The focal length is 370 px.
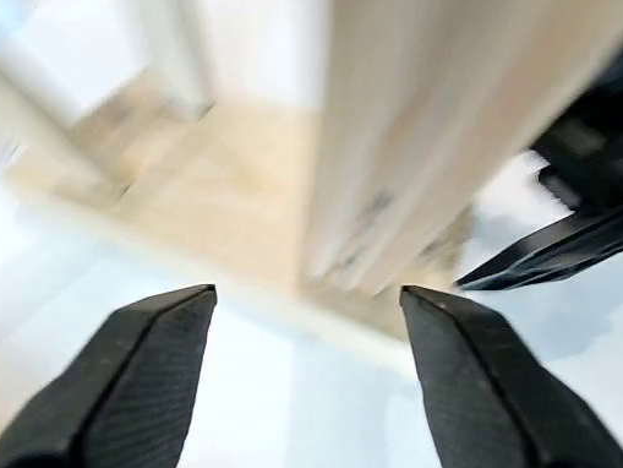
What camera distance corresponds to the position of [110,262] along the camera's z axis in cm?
19.9

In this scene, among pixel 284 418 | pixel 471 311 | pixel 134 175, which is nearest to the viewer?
pixel 471 311

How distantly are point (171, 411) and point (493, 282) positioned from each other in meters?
0.152

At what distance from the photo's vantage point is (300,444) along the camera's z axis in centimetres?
14.3

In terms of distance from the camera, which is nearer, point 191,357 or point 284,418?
point 191,357

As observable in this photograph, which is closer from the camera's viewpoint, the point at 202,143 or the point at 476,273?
the point at 476,273

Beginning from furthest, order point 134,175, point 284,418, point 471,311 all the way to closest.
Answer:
point 134,175, point 284,418, point 471,311

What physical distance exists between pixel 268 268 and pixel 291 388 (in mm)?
56

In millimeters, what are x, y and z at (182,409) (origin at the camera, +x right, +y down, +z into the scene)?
(-27, 37, 75)

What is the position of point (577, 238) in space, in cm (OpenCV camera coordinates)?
(11.2, 0.2, 15.9)

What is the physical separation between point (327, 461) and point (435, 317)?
0.097 metres

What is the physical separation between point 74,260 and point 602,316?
278 mm

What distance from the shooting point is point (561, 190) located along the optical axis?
0.558ft

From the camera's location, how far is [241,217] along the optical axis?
196 millimetres

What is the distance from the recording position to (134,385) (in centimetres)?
5.8

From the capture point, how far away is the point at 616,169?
0.155 meters

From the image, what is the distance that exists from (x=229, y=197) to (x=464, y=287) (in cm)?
12.9

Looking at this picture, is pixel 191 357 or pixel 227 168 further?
pixel 227 168

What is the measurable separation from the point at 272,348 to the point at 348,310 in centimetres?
4.1

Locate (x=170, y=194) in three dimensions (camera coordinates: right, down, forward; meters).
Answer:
(-0.078, -0.022, 0.205)

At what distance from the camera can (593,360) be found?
0.171 metres

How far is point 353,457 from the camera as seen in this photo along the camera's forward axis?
0.463ft

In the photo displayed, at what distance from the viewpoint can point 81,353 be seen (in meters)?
0.060
